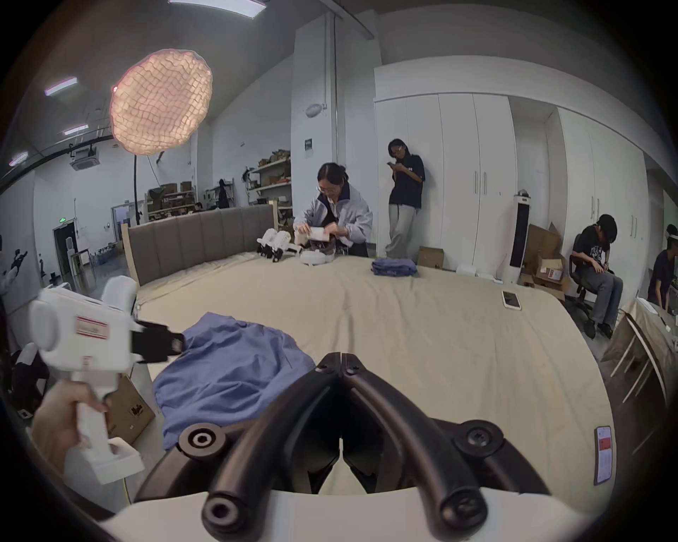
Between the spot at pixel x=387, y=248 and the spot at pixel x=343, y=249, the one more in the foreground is the spot at pixel x=343, y=249.
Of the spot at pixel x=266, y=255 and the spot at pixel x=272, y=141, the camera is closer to the spot at pixel x=266, y=255.
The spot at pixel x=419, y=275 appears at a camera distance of 91 cm.
